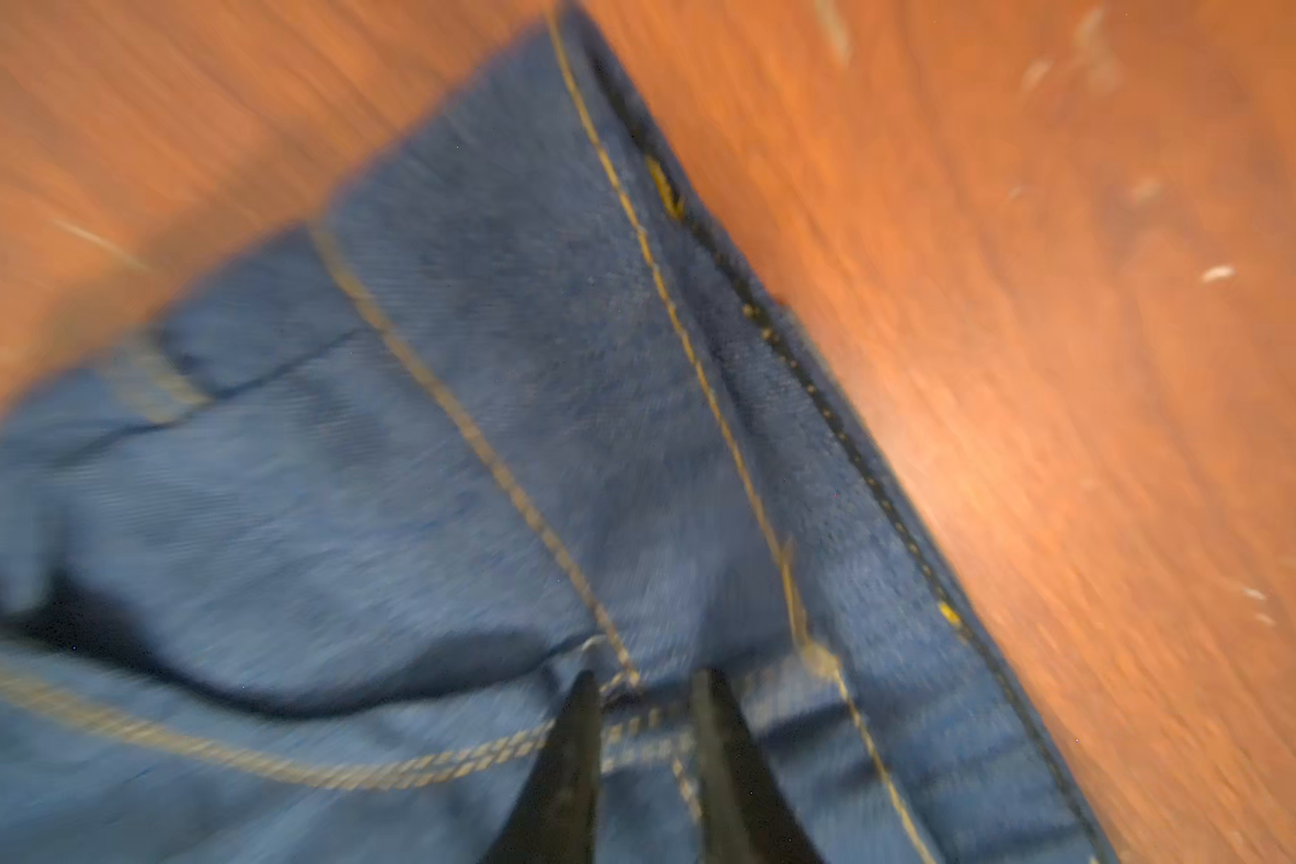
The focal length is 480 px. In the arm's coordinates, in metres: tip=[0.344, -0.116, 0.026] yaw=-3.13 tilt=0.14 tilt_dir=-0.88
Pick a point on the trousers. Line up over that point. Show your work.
Trousers: pixel (477, 451)
Spot straight below the gripper: (653, 676)
Error right in the image ~ -0.032 m
Error up in the image ~ 0.044 m
Image right, in the arm's axes = (cos(yaw), sin(yaw)) = (cos(-3.13), sin(-3.13)) = (-1.000, -0.012)
Image up, in the arm's axes = (-sin(yaw), cos(yaw)) = (0.012, -1.000)
Move = error right * image right + error up * image up = -0.032 * (-1.000, -0.012) + 0.044 * (0.012, -1.000) = (0.033, -0.044) m
Target = tip + move = (0.344, -0.116) + (0.033, -0.044) = (0.377, -0.160) m
Length of the move = sqrt(0.033**2 + (-0.044)**2) = 0.055 m
Lined up before moving (within 0.02 m)? 0.055 >= 0.02, so no
